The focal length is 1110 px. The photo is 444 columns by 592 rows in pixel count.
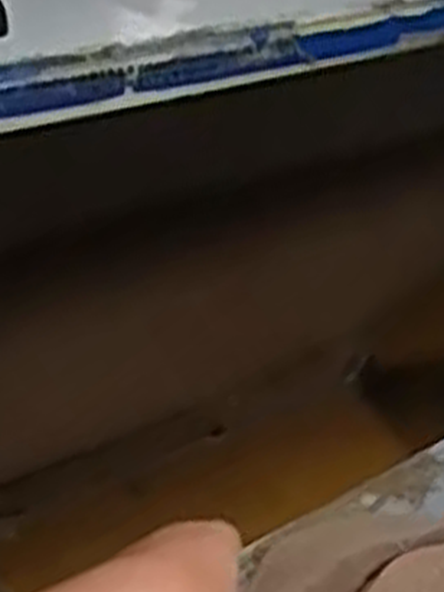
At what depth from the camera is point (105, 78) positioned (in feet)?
2.067

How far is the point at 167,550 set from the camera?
53.0cm

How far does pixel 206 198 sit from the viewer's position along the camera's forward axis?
4.398ft

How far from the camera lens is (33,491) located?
1452mm

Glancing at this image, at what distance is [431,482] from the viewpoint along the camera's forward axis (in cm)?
78.9

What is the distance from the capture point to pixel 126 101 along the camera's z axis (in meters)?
0.636

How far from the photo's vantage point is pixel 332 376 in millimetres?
1625

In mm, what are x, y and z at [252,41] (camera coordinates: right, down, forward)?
(19, -149, 687)

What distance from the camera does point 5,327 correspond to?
1.285 metres

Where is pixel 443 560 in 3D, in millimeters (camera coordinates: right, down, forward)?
(131, 156, 637)

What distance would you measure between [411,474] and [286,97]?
23.19 inches

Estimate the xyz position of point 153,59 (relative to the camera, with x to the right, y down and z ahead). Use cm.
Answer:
(-3.7, -12.9, 64.7)

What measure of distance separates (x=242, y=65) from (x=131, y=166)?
575 millimetres

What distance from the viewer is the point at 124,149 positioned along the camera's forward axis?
1209mm
